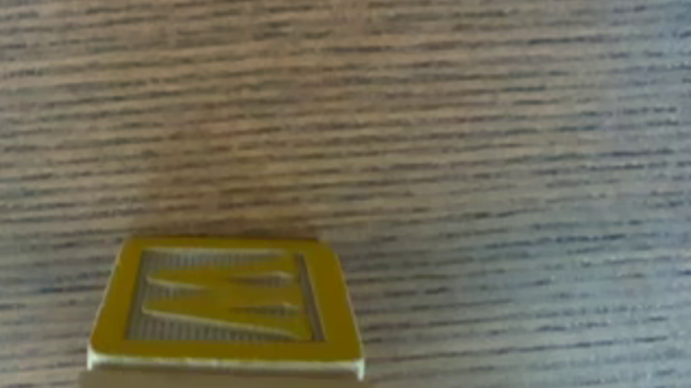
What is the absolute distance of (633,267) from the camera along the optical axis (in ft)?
0.371

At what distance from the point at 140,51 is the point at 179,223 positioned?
0.025m

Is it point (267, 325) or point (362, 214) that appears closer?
point (267, 325)

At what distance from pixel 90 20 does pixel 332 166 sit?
0.038m

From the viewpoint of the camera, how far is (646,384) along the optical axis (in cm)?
12.2

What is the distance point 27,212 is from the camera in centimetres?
9.4

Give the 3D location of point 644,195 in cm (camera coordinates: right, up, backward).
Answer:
(4.1, 0.0, -10.9)

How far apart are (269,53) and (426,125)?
24 millimetres

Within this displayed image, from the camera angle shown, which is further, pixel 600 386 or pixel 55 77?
pixel 600 386

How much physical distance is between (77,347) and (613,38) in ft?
0.285

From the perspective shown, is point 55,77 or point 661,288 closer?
point 55,77

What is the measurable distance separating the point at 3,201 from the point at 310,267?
44mm

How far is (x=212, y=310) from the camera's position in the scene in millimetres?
80

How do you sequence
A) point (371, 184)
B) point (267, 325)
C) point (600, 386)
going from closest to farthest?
point (267, 325)
point (371, 184)
point (600, 386)

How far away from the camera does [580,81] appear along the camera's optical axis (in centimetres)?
10.1

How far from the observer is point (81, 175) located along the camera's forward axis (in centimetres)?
9.3

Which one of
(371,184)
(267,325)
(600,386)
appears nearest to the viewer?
(267,325)

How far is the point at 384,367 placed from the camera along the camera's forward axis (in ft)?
0.371

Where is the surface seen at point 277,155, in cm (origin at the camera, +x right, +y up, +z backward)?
(-1.0, 0.5, -9.7)

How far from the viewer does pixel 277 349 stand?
2.91 inches

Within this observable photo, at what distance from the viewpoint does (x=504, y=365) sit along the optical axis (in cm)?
11.6

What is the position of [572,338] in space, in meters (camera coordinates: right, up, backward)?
(0.034, -0.023, -0.117)

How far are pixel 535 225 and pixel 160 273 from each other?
0.054 m
